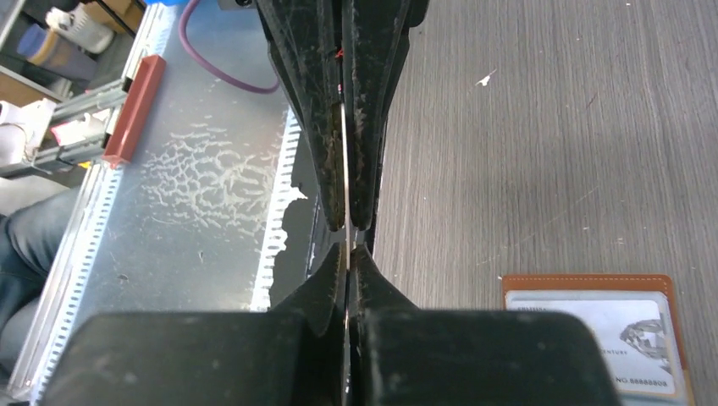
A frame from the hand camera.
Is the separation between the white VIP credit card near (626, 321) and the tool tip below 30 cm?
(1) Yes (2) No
1
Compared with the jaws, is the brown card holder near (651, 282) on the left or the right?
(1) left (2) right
2
